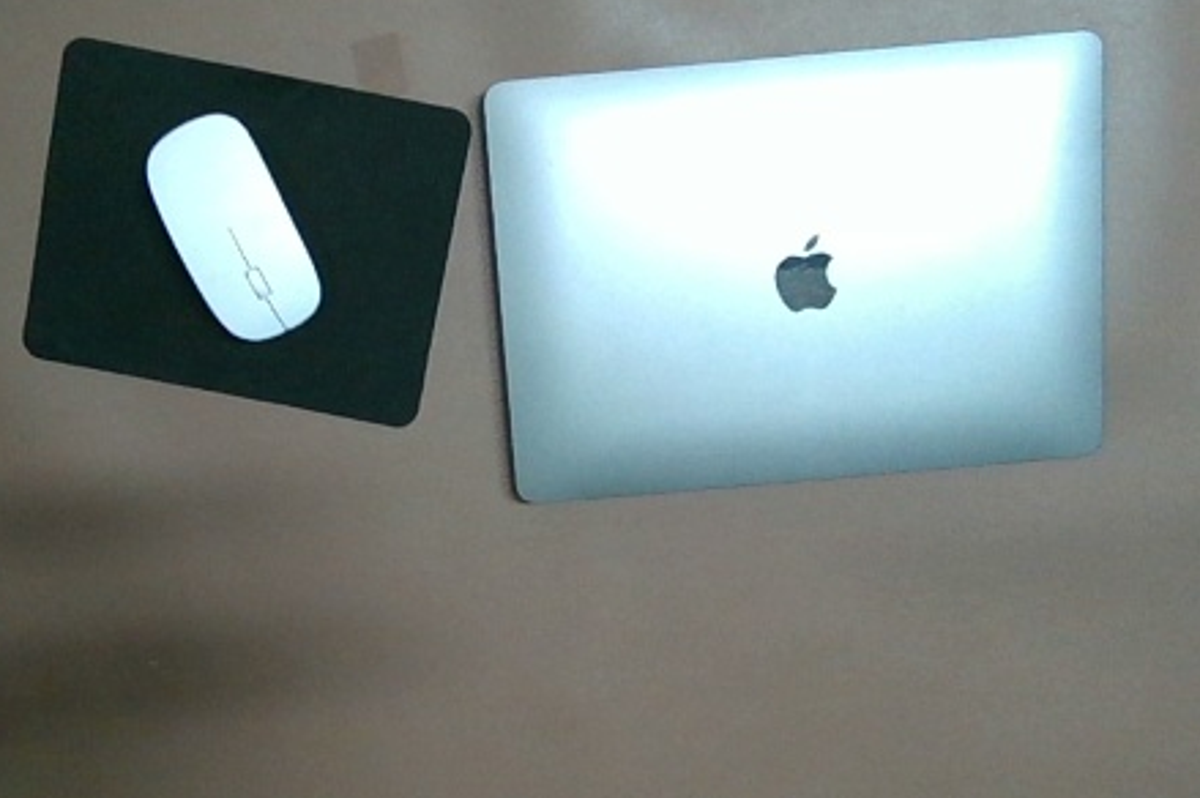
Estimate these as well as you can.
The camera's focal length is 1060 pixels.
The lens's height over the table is 54.4cm.
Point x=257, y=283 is 2.3cm above the table.
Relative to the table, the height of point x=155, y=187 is 2.4cm.
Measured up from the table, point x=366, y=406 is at 0.0cm.
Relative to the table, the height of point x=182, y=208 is 2.6cm.
